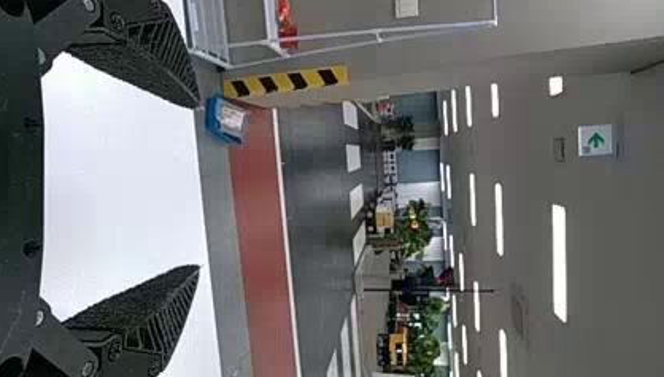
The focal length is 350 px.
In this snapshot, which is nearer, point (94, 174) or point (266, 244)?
point (94, 174)

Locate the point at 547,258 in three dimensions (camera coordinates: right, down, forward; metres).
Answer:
(2.532, 0.824, 4.022)

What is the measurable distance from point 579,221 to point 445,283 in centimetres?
354.8

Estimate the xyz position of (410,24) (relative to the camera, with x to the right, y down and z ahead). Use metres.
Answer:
(0.434, -0.906, 1.887)

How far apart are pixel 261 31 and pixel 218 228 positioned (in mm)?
1213

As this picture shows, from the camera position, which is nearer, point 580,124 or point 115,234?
point 115,234

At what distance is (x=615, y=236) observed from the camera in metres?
2.677

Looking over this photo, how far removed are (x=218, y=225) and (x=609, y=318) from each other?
319.4 cm

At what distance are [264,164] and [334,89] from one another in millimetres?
882

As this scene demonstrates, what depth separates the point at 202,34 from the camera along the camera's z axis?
184.0 cm

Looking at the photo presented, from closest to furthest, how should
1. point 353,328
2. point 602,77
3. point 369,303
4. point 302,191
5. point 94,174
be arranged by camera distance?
point 94,174, point 602,77, point 302,191, point 353,328, point 369,303

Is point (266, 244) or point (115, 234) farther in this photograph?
point (266, 244)

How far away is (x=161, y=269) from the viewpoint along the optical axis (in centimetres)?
43.5

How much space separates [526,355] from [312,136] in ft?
14.268

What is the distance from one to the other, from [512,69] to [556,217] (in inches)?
90.10

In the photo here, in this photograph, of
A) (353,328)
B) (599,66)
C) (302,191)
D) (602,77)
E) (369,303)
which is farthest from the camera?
(369,303)

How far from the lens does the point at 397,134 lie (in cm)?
1163.8

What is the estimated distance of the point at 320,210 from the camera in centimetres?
450.9

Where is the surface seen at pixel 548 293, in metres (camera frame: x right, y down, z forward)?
(2.568, 1.244, 4.048)

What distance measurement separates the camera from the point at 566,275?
3550 millimetres

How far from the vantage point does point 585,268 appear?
3160mm

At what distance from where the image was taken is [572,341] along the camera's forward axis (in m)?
3.512

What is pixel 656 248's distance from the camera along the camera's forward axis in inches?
88.50
